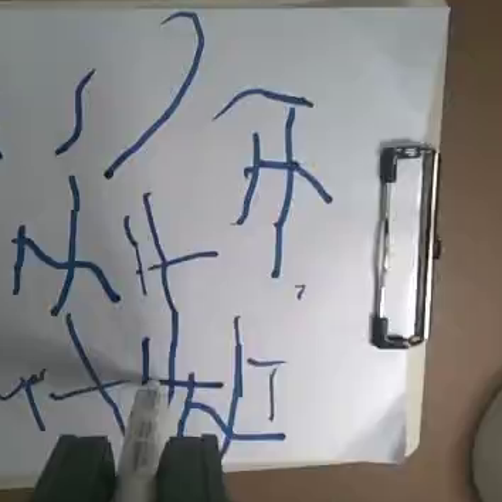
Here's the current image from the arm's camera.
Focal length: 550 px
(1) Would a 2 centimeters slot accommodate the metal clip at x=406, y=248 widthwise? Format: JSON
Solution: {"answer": false}
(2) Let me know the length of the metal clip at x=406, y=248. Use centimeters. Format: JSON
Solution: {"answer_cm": 9.7}
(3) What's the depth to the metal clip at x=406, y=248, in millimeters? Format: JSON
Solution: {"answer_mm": 257}
